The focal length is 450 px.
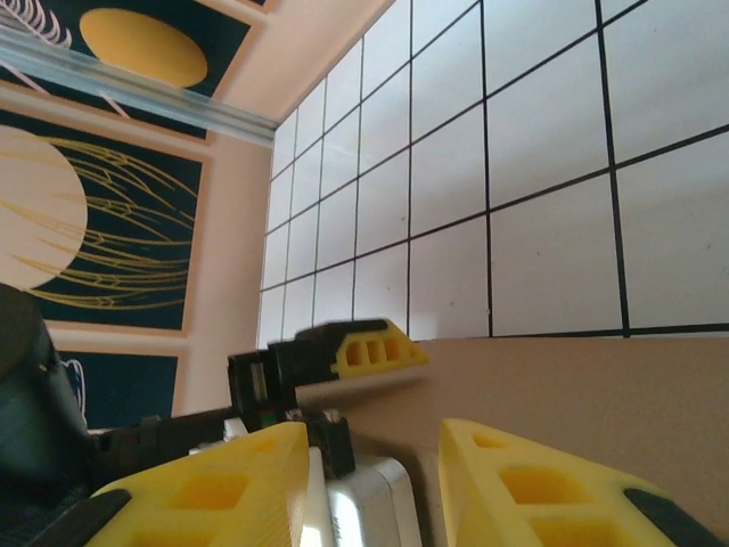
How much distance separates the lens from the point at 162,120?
0.788 meters

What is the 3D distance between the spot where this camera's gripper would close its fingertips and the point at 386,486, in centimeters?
4.3

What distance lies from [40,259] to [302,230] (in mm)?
395

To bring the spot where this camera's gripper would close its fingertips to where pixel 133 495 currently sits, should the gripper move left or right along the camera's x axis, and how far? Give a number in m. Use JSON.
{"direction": "left", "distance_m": 0.035}

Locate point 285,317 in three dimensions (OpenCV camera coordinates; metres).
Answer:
(-0.117, 0.058, 0.669)

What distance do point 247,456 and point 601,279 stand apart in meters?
0.257

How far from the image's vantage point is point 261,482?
0.066 metres

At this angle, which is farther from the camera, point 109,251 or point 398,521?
point 109,251

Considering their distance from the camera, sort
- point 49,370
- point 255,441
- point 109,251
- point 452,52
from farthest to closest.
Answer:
1. point 109,251
2. point 452,52
3. point 49,370
4. point 255,441

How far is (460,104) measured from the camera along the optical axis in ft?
1.317

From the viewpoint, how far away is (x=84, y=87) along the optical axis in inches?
28.28

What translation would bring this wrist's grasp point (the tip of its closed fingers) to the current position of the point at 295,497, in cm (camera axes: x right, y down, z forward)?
(-1.4, 0.5, -1.3)

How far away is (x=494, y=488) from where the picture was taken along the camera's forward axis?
0.209ft

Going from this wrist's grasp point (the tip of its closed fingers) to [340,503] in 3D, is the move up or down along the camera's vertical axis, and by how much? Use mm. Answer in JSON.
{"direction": "down", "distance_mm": 26}

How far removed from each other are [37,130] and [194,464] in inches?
32.25

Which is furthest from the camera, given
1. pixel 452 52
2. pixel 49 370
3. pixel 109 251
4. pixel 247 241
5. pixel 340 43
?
pixel 247 241

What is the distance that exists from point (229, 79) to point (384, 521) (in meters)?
0.775

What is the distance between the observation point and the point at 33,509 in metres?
0.133

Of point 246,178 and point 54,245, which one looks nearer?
point 54,245

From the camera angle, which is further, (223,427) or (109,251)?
(109,251)

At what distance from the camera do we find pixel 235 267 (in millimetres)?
807

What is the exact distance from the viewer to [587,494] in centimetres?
6.2

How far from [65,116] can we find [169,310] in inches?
13.67

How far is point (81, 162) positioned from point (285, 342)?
2.312 feet

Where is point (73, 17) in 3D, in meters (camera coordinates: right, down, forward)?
(-0.409, -0.366, 0.627)

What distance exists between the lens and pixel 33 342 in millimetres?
121

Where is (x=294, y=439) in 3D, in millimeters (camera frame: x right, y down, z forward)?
(-13, 29, 81)
